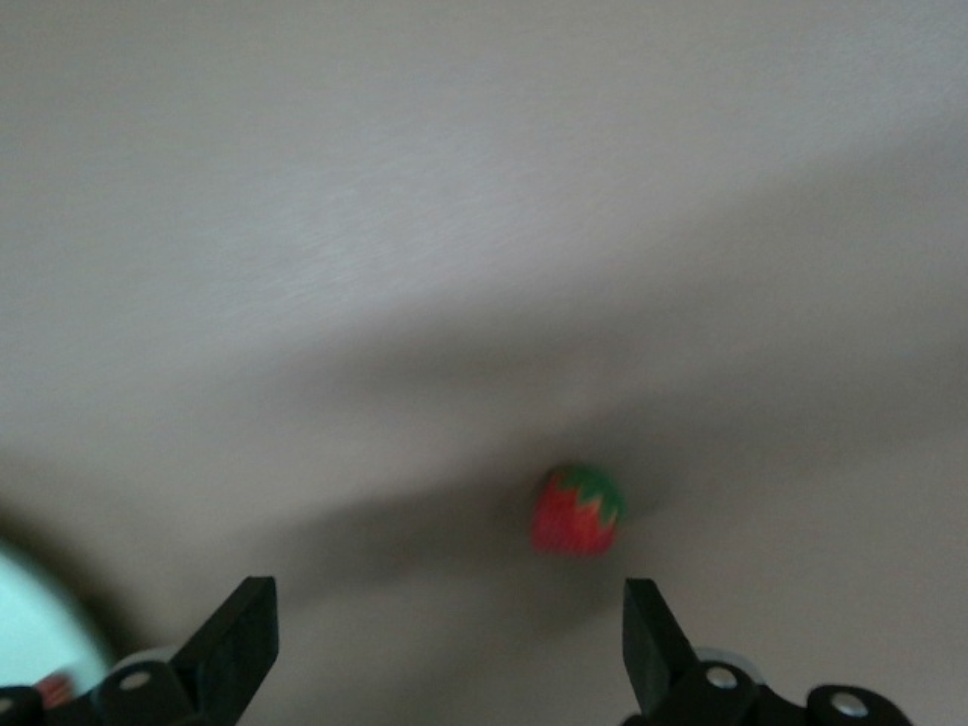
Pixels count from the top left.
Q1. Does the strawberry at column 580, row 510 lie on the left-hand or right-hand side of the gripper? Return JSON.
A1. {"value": "right"}

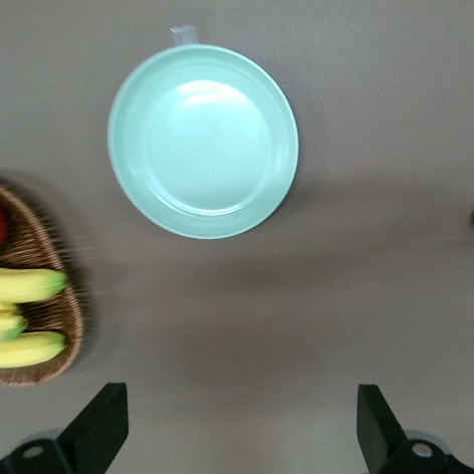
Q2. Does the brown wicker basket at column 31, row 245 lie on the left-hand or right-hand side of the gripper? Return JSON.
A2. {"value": "left"}

